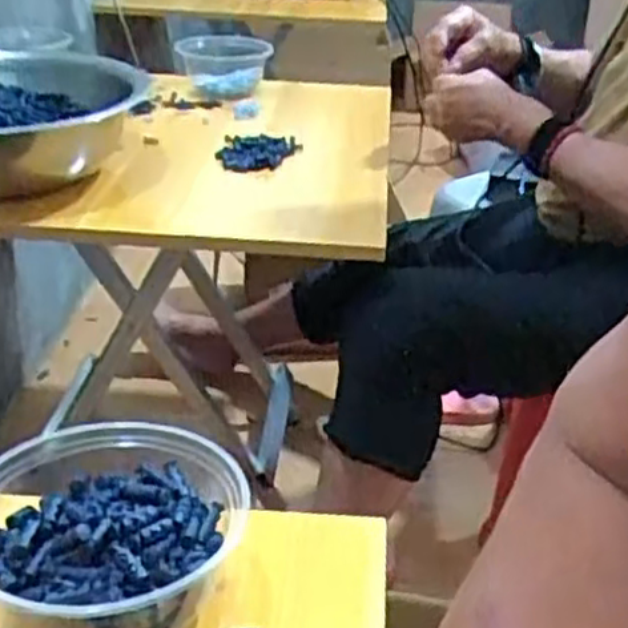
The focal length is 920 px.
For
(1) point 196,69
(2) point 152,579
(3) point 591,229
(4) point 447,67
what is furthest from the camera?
(1) point 196,69

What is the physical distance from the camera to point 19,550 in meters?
0.42

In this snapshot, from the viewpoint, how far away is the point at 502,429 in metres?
1.48

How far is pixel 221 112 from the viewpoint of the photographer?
3.990 ft

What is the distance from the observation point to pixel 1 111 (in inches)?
38.11

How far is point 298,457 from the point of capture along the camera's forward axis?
140.1 cm

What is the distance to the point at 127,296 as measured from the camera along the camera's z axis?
110.5 centimetres

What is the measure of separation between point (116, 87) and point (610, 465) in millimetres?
864

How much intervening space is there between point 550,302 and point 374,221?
8.46 inches

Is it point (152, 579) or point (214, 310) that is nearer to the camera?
point (152, 579)

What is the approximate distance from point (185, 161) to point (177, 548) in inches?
28.50

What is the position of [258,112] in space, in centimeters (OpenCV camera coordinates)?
(-7.2, -26.5, 123.3)

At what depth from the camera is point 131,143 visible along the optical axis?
109.1cm

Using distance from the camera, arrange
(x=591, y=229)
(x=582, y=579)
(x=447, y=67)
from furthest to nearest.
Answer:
(x=447, y=67) → (x=591, y=229) → (x=582, y=579)

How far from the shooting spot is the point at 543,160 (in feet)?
3.31

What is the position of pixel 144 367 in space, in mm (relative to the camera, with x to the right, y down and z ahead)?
(-290, 93, 1585)

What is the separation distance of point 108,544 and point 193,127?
0.82 metres

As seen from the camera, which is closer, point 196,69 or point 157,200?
point 157,200

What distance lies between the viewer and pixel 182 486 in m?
0.48

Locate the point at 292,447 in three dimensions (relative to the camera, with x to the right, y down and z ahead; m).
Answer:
(-0.034, 0.208, 1.424)

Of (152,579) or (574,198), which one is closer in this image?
(152,579)

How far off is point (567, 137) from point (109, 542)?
731 mm

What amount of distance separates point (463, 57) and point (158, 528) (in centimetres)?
78.4
